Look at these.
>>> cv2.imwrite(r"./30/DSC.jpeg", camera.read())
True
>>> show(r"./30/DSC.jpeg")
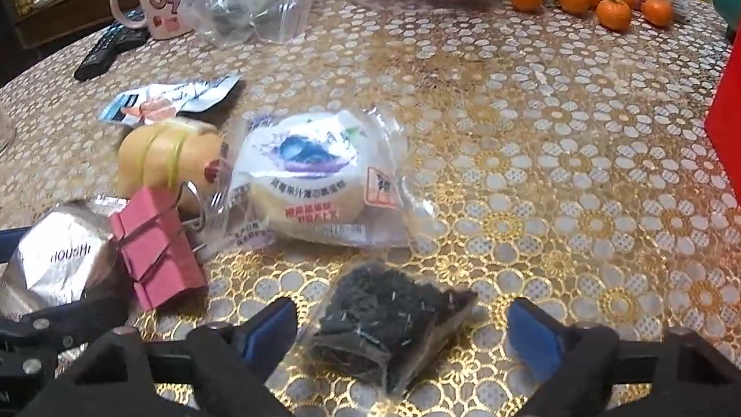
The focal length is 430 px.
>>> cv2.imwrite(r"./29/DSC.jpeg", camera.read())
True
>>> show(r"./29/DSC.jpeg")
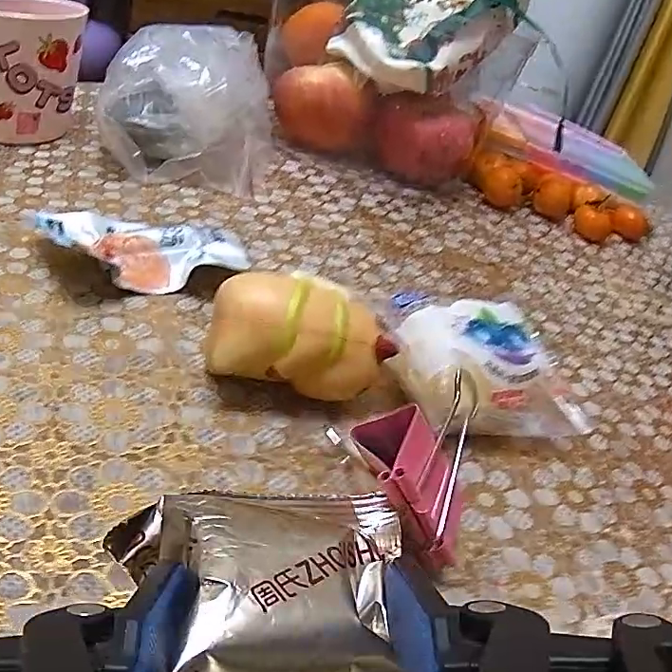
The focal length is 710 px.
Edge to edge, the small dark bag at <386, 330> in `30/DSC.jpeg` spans 4.5cm.
